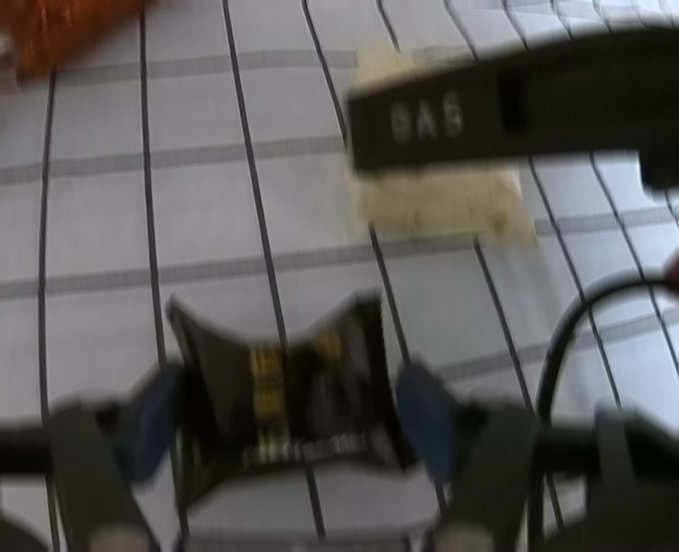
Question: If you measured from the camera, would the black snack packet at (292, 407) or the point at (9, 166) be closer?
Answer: black snack packet at (292, 407)

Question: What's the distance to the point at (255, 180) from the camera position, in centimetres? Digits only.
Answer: 20.7

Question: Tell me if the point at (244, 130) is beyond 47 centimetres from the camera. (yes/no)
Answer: no

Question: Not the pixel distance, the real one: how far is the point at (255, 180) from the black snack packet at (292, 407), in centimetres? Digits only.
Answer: 9.9

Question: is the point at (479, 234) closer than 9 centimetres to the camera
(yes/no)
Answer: no

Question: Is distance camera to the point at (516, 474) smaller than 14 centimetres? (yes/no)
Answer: yes

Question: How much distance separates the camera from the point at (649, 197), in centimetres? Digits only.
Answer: 24.6

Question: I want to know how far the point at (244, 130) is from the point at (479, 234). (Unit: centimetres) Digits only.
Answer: 9.6

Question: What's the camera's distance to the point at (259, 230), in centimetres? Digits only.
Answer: 19.9

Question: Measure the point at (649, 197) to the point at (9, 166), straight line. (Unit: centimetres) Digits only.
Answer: 27.3

